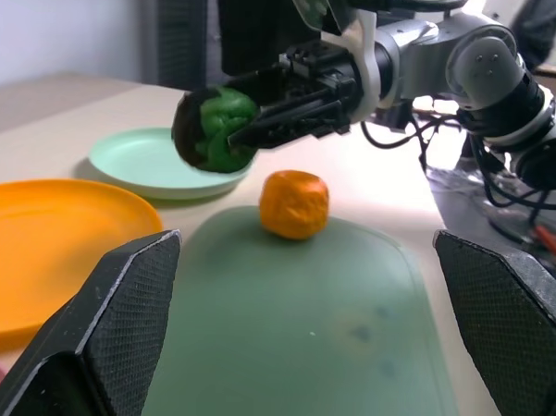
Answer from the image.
Estimate the camera's range to the surface at (259, 14).
Answer: Approx. 812mm
From where the camera is, is the surface at (239, 238) the more distant one compared to the surface at (36, 319)? Write 1 for yes and 0 for no.
Answer: 1
Which of these two is further from the camera: the surface at (477, 274), the surface at (372, 315)?
Answer: The surface at (372, 315)
How much distance lies between the surface at (477, 274) and the surface at (259, 14), point to point?
Answer: Approx. 862mm
